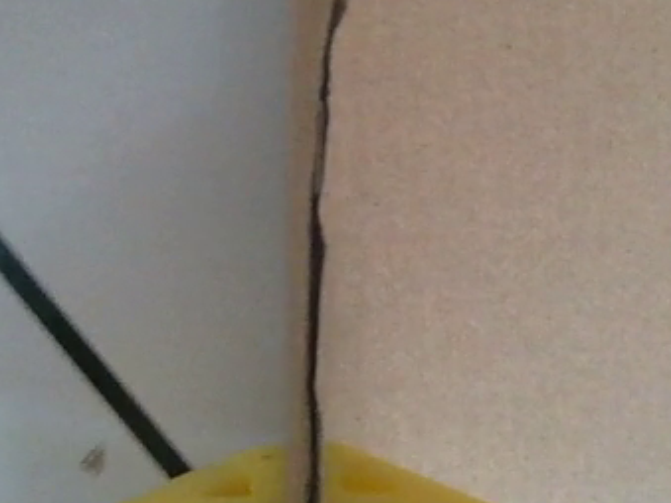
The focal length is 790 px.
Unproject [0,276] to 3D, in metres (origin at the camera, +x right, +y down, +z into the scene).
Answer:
(-0.051, 0.004, 0.116)

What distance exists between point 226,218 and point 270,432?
3.5cm

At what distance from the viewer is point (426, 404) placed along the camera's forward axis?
0.131 m

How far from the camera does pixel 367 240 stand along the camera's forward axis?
0.417 ft

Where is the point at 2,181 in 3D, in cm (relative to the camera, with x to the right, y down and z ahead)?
(-5.1, -1.1, 11.5)

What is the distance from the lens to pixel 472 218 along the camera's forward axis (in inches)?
5.13

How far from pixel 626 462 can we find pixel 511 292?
0.036 metres

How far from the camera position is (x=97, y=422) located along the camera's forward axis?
0.121m

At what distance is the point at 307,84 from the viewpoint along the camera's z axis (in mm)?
123

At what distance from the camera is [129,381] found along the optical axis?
12.2 centimetres

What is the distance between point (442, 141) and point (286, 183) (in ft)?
0.087

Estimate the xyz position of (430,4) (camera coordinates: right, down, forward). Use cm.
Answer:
(1.5, -4.0, 12.6)

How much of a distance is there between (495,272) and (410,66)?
0.120 ft

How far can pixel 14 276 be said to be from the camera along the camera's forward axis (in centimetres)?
11.7

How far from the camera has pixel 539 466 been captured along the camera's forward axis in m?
0.136

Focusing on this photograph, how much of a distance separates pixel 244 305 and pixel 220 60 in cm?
3.9

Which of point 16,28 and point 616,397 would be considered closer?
point 16,28

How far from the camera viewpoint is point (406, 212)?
5.04 inches
